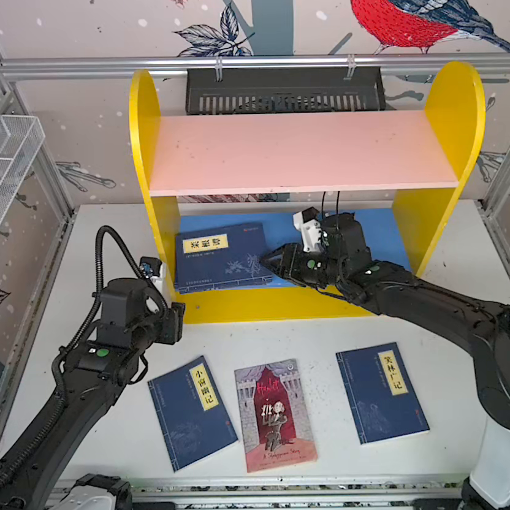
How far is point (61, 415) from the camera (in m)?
0.501
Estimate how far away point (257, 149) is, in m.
0.757
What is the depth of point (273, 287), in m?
0.881
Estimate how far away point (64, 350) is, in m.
0.613
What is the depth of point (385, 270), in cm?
70.3
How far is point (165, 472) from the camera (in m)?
0.803
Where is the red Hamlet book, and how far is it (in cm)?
(276, 431), 83.9 cm
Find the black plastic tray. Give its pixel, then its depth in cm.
(225, 95), 95.5 cm
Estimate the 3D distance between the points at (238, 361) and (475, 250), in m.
0.667
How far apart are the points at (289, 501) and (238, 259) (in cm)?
44.4
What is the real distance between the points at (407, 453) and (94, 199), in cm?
99.1
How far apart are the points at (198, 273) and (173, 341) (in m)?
0.174
